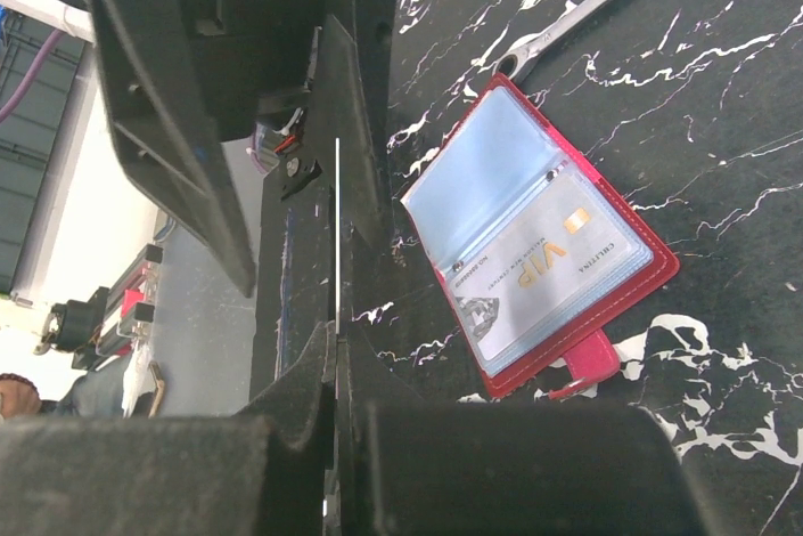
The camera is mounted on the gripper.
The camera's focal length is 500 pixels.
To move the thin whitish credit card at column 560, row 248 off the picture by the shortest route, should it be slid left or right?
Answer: right
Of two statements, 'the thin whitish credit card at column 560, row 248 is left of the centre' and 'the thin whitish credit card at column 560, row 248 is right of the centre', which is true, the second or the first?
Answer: the second
